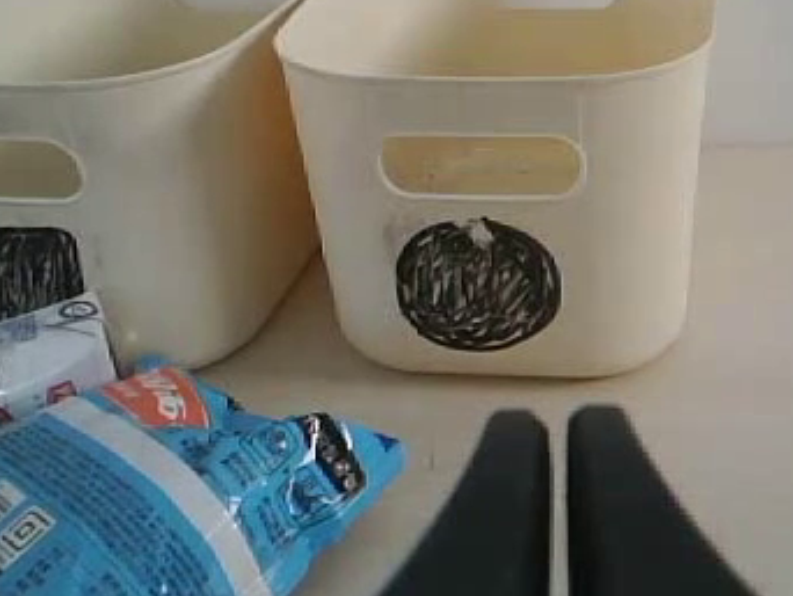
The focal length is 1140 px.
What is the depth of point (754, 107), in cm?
68.7
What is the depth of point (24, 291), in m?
0.476
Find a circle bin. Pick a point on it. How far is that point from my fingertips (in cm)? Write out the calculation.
Where the fingertips would meet: at (559, 484), depth ≈ 12.0 cm
Circle bin: at (457, 126), depth ≈ 42.3 cm
Ahead = object depth - fingertip depth = 42.3 - 12.0 = 30.3 cm
Right of the fingertips ≈ -3.9 cm
Down from the fingertips ≈ -5.2 cm
Straight-line distance = √(ahead² + right² + down²) = √(30.3² + (-3.9)² + (-5.2)²) = 31.0 cm
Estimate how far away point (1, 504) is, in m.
0.354
